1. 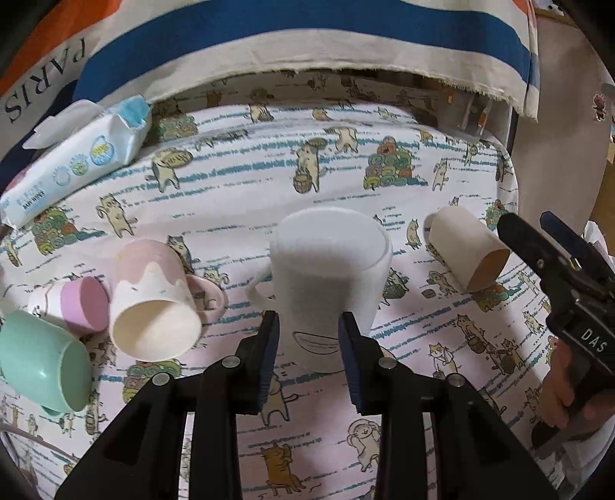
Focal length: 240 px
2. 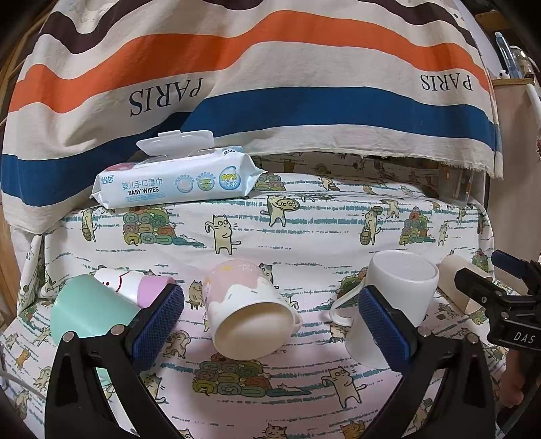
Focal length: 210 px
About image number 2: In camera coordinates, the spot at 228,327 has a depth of 8 inches.
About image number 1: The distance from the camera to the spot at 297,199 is 9 inches.
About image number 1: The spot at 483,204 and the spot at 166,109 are 22 inches apart.
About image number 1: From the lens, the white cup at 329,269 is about 5 inches away.
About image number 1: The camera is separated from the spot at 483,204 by 14 inches.
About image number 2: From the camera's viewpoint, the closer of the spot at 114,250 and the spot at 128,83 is the spot at 128,83.
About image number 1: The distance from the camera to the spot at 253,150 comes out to 7 inches.
